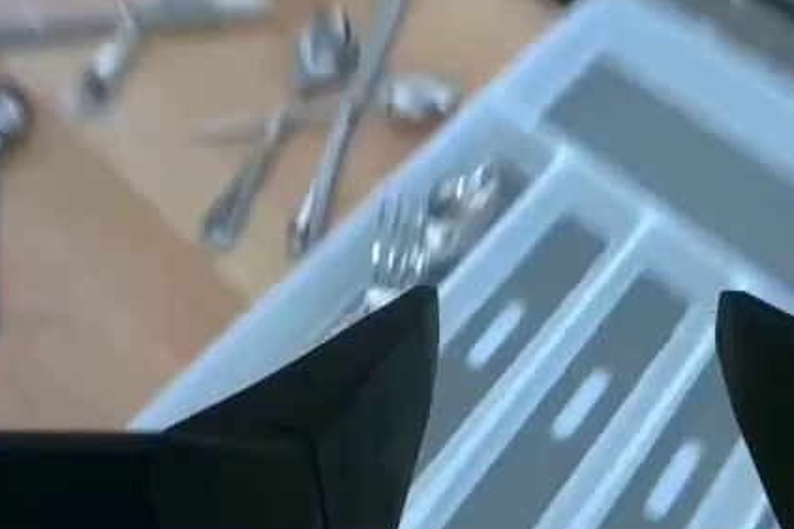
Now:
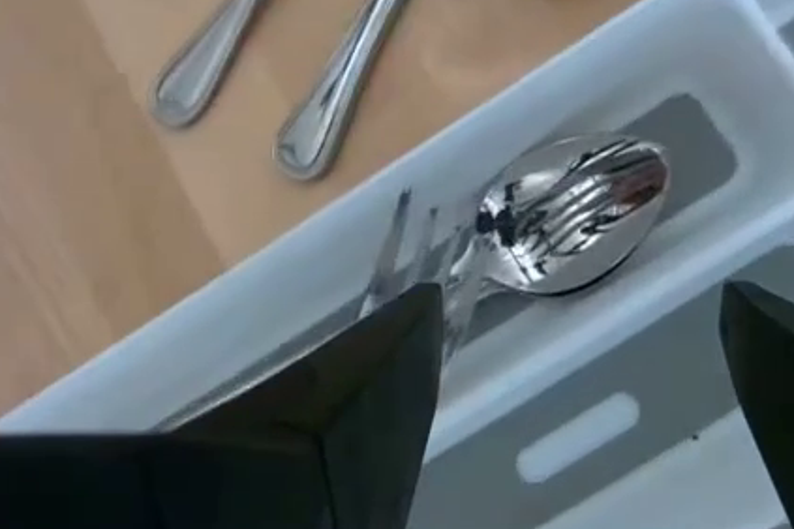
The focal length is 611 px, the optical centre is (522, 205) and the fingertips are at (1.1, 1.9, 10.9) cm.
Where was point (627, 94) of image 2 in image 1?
[466, 160]
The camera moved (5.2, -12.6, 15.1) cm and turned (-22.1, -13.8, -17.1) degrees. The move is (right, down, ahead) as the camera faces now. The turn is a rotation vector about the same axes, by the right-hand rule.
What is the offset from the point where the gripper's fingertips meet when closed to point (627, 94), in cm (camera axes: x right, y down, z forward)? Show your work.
Match in image 1: (466, 160)
Lens distortion: small
With the camera's turn undone = (466, 160) rotated by (22.1, 13.8, 17.1) degrees = (672, -90)
Disparity in y = -90 - 94 = -184 px
Pixels from centre = -90 - 205 = -295 px
Depth = (focal length · move down - pixels from centre · move ahead) / disparity = (611 · (-12.6) - (-295) · 15.1) / (-184) = (-7698.6 - (-4454.5)) / (-184) = -3244.1 / (-184) = 17.6 cm
Right of the camera = (x - centre x) · depth / focal length = (627 - 522) · 17.6 / 611 = 3.0 cm
Down from the camera = (y - centre y) · depth / focal length = (94 - 205) · 17.6 / 611 = -3.2 cm
Offset = (right, down, depth) - fingertips = (3.0, -3.2, 17.6) - (1.1, 1.9, 10.9) = (1.9, -5.1, 6.7) cm
Between the fingers? no
